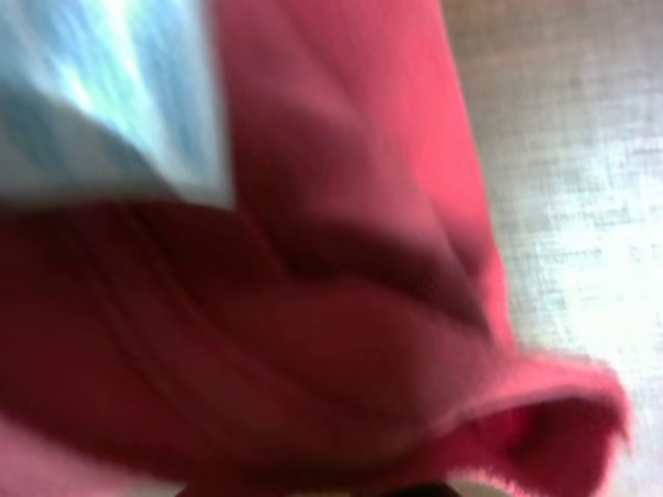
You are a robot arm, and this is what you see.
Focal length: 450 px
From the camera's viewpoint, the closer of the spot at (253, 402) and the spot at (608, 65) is the spot at (608, 65).
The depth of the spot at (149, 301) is 99 millimetres.
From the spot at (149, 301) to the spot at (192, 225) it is 22 millimetres.
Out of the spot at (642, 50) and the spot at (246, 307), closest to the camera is the spot at (642, 50).
